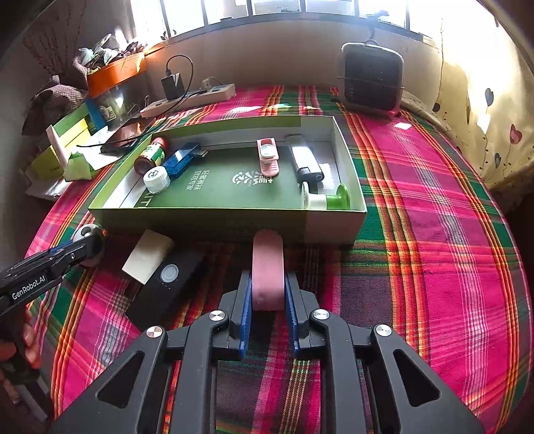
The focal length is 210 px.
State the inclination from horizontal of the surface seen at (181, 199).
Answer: 0°.
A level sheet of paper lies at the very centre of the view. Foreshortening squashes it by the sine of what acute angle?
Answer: 49°.
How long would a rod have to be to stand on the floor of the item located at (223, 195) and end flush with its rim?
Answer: 3.4 cm.
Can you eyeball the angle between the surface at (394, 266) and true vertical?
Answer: 90°.
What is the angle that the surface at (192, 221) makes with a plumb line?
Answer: 1°.
